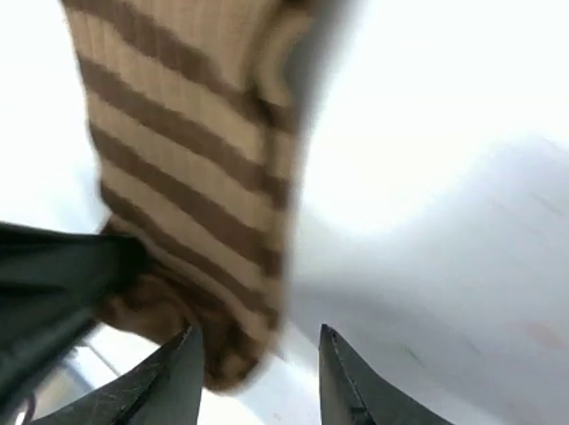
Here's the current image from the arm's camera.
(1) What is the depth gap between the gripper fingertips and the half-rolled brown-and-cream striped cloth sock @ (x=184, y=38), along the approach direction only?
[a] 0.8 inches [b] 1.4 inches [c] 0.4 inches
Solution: b
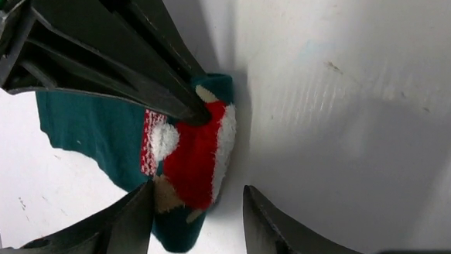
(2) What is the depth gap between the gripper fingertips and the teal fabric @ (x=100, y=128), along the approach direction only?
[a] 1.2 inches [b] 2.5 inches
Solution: b
